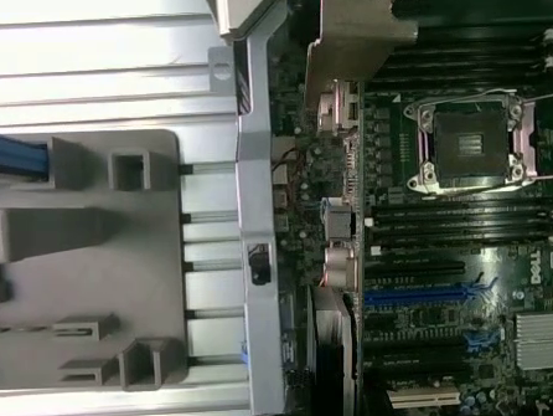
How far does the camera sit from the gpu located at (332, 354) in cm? 13.9
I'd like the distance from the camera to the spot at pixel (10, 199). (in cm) 40.9
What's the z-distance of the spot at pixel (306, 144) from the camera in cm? 38.3
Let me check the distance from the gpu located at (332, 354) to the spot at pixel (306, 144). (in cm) 26.1
